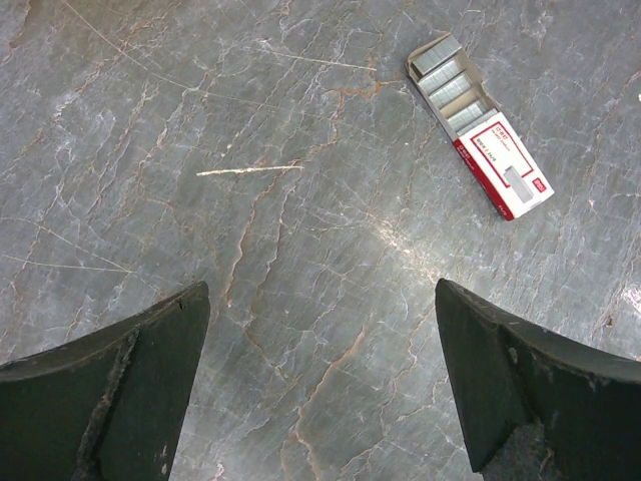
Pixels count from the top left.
What's your best estimate of how long the box is?
Answer: about 0.135 m
Along the viewing direction, how far away is the thin pale scratch located at (x=278, y=167)?
Answer: about 0.264 m
how wide would u say the box is
Answer: about 0.041 m
